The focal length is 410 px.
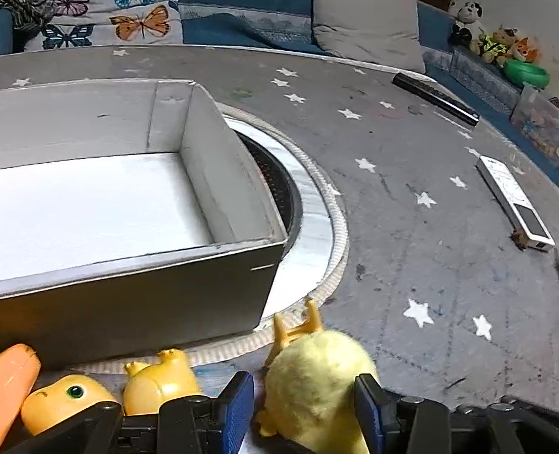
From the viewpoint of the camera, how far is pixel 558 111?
62.99 inches

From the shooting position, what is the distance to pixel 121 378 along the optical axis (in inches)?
7.52

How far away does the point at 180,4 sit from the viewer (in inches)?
65.86

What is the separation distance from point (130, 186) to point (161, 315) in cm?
14.7

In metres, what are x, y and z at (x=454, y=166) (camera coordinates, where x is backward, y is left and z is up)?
(-0.486, -0.221, 0.082)

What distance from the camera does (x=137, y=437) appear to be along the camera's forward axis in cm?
8.4

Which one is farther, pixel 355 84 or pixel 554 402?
pixel 355 84

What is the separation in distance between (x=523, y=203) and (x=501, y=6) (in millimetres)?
2317

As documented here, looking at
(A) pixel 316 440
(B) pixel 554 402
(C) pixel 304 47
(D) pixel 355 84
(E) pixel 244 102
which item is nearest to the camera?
(A) pixel 316 440

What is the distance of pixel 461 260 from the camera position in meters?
0.343

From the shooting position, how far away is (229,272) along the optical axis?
7.44 inches

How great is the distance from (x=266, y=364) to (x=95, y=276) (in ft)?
0.351

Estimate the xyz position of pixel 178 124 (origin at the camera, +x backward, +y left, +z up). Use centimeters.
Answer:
(-33.0, 8.4, 8.7)

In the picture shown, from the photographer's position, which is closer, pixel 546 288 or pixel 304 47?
pixel 546 288

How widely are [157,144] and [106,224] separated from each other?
0.319ft

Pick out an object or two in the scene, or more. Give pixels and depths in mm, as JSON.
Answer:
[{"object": "toy", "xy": [159, 386], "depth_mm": 161}, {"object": "box", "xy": [70, 276], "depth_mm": 148}, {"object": "remote", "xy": [515, 202], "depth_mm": 436}, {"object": "table", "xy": [413, 249], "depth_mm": 335}, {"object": "plush", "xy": [324, 409], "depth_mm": 138}, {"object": "round inset", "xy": [302, 215], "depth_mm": 329}]

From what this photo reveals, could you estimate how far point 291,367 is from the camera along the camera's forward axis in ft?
0.500

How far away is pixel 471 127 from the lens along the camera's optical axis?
634mm
